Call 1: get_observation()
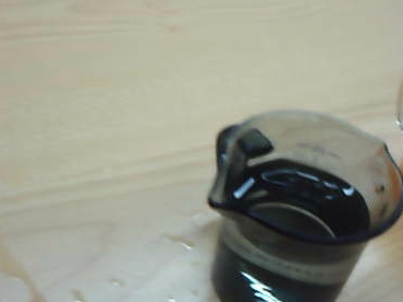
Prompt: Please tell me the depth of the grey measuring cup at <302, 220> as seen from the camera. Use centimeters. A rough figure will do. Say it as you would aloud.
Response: nineteen centimetres

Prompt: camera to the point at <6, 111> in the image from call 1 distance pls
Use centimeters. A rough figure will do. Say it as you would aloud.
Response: twenty-five centimetres

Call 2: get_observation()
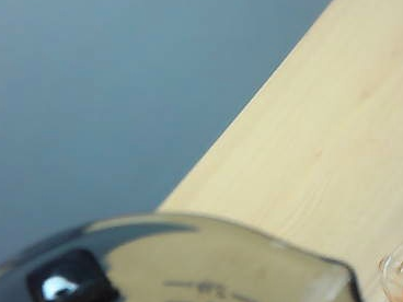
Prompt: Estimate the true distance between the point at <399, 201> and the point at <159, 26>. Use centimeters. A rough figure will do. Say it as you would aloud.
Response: one hundred thirty centimetres

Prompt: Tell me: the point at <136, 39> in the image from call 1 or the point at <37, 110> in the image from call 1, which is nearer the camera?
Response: the point at <37, 110> in the image from call 1

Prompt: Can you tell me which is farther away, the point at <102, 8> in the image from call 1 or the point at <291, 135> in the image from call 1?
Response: the point at <102, 8> in the image from call 1

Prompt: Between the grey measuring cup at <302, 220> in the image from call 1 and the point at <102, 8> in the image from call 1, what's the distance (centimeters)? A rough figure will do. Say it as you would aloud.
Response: twenty-two centimetres

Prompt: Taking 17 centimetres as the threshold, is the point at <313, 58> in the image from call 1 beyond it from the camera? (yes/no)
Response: yes

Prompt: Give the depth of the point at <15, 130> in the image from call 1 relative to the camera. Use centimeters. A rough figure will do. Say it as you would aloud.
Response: twenty-four centimetres

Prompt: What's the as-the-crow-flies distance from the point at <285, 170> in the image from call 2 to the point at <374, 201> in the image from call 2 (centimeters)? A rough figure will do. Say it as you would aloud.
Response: thirteen centimetres

